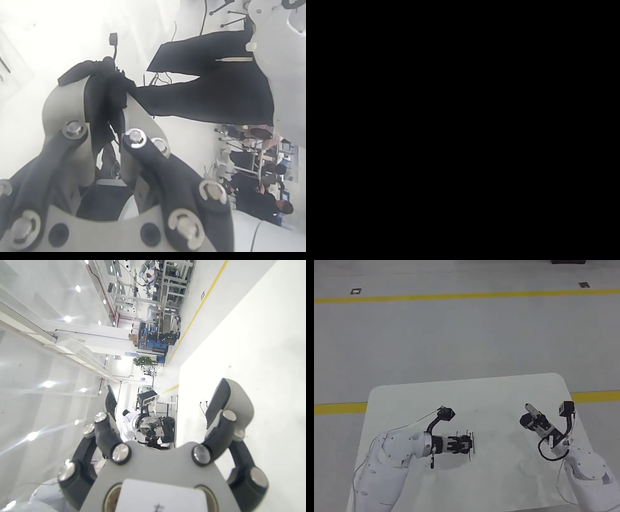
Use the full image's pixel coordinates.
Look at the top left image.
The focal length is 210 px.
Of the spot at pixel (238, 133) and the spot at pixel (174, 7), is the latter farther from the camera?
Nope.
How far off is the spot at pixel (190, 191) from whoever took this picture in cm? No need to be exact. Tell me briefly.
About 8 cm from the camera.
Range to the spot at pixel (124, 250) in cm? No need to be exact. Tell me briefly.
It's about 6 cm away.
how far away is the spot at pixel (0, 0) from the camera in this shot
Measure in cm. No need to be exact. Tell me briefly.
18 cm or so.
For this photo, is the spot at pixel (187, 108) or the spot at pixel (239, 134) closer to the camera? Tell me briefly.
That would be the spot at pixel (187, 108).
How far apart, point to point, are the spot at pixel (0, 0) and the spot at pixel (174, 7) in cm? No need to be exact. Tell me briefly.
48 cm
